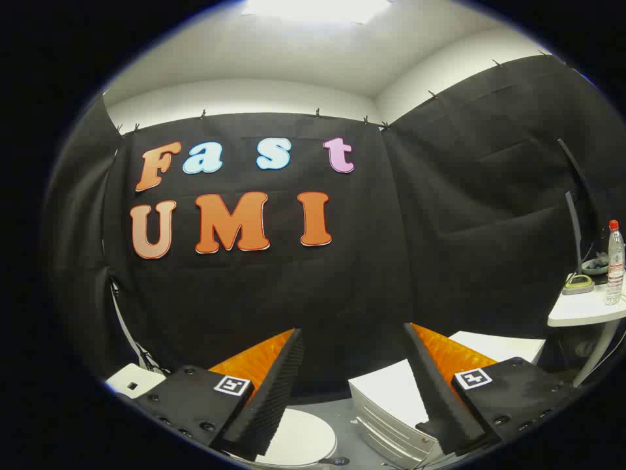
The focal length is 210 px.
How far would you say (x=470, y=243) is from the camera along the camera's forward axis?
0.887 meters

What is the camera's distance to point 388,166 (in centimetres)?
141.8

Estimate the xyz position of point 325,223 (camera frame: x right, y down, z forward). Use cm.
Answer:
(6.5, -7.2, 117.7)

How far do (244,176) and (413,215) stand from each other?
104.8 centimetres

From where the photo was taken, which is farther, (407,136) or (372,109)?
(372,109)

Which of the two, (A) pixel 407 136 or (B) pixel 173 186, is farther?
(A) pixel 407 136

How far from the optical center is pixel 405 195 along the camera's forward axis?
131.5 centimetres

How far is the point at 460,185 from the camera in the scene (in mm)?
957

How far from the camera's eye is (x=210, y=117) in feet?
3.642

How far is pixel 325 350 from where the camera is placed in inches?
41.18

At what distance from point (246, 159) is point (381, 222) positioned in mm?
926

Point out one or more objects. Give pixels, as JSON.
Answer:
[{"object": "white toilet lid", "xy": [300, 438]}, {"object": "white side table", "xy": [586, 313]}, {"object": "water bottle", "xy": [614, 265]}, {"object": "small white box", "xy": [133, 380]}]

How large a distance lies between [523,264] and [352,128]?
1.509m

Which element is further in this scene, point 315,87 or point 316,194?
point 315,87

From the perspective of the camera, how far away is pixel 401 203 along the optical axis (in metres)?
1.342

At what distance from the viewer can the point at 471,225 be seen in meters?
0.889

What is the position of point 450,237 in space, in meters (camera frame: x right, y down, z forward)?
(0.747, 0.012, 1.001)

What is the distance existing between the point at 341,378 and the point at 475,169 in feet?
5.337
